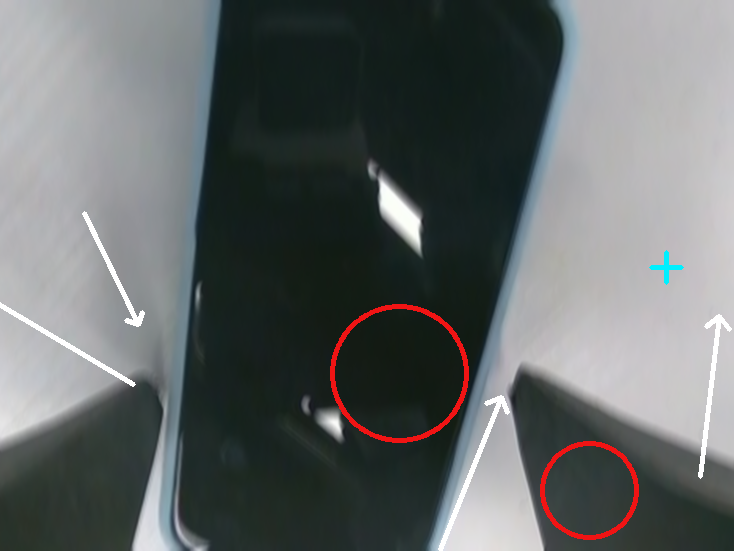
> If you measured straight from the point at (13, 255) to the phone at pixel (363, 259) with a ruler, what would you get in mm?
80 millimeters
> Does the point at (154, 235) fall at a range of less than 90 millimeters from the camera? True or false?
False
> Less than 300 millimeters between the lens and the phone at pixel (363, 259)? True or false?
True
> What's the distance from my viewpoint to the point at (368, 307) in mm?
147 millimeters
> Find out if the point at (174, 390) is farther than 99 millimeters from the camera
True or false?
True
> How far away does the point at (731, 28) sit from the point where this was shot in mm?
143 millimeters
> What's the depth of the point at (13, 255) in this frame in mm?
134 millimeters
